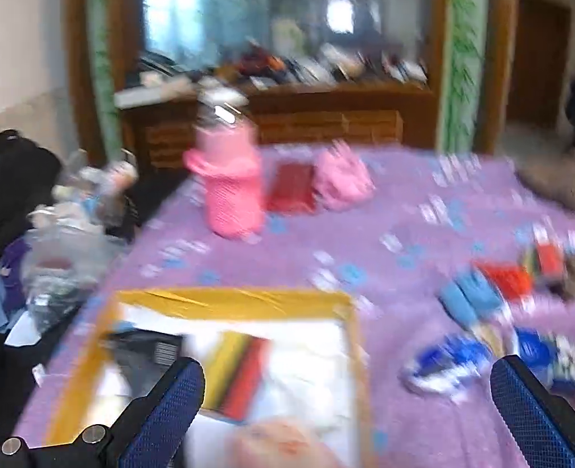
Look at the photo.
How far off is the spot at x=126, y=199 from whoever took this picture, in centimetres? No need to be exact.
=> Around 113 centimetres.
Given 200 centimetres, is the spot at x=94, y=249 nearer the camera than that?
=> Yes.
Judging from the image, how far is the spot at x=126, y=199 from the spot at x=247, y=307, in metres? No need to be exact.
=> Around 0.98 metres.
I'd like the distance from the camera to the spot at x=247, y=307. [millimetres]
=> Around 314 millimetres.
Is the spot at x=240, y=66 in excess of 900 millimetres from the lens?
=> Yes.
